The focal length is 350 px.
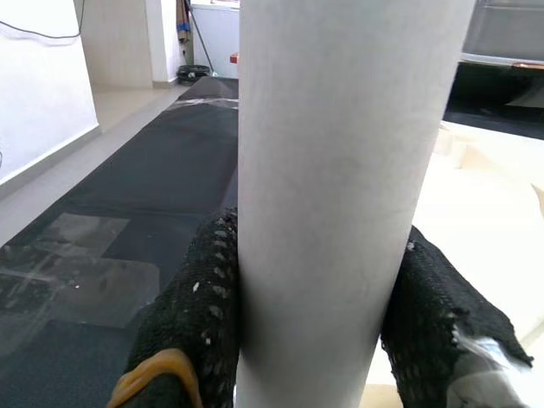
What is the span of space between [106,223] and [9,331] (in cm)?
10.2

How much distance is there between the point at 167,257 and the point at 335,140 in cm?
21.4

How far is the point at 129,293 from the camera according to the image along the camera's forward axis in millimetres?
214

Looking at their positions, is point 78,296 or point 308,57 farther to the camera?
point 78,296

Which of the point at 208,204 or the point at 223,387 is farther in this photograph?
the point at 208,204

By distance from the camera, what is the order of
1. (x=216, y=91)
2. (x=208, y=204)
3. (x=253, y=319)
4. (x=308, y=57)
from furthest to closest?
1. (x=216, y=91)
2. (x=208, y=204)
3. (x=253, y=319)
4. (x=308, y=57)

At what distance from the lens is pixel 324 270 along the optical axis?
61 mm

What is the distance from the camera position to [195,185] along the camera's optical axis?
1.101 ft

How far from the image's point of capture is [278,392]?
79mm

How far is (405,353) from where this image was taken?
2.68 inches

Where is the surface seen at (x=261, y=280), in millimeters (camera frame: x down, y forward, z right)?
(15, 67, -2)

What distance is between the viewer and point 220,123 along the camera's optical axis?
494 mm

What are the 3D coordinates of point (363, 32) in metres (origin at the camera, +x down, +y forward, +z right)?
(-0.024, 0.049, 0.013)

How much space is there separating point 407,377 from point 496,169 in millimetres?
382

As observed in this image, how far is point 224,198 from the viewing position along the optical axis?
320 mm

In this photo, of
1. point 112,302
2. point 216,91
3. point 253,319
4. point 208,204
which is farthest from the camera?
point 216,91

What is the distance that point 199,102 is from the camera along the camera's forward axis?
1.875 ft

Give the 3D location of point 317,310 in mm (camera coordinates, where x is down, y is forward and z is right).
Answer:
(20, 65, 8)

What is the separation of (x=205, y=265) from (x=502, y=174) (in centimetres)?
39.3

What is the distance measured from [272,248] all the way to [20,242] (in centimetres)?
25.5

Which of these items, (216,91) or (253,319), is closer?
(253,319)

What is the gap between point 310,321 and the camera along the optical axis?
6.7 cm
